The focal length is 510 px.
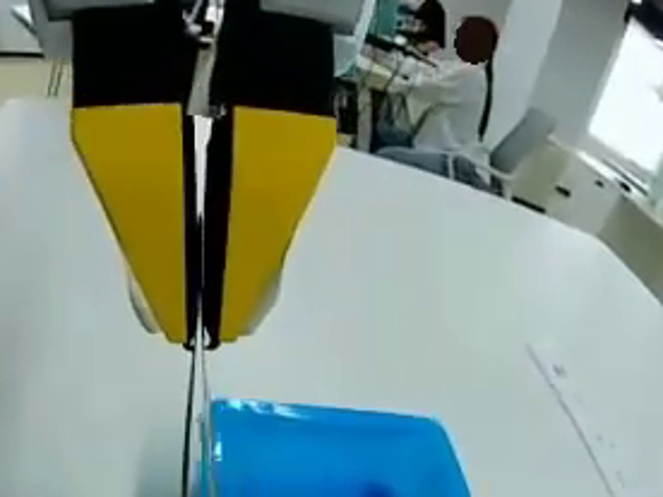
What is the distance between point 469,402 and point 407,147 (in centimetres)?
211.9

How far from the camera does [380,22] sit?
188.8 centimetres

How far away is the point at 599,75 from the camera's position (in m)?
3.976

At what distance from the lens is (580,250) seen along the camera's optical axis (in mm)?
893

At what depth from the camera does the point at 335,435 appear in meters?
0.224

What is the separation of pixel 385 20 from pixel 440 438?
194.2 centimetres

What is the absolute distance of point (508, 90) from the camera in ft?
13.344

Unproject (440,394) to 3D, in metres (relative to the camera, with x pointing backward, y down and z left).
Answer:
(-0.353, 0.101, -0.082)

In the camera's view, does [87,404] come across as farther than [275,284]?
Yes

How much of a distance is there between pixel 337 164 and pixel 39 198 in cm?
42.6

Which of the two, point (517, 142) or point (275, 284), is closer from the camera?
point (275, 284)

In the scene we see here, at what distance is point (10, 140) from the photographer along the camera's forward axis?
1.603 ft

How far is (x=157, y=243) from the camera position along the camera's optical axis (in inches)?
3.51

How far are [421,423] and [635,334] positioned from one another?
1.914 ft

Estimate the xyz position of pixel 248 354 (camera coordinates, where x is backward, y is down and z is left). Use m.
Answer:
(-0.314, 0.067, 0.052)

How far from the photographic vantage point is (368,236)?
540mm

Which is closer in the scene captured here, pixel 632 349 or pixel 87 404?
pixel 87 404

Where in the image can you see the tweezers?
(190, 445)
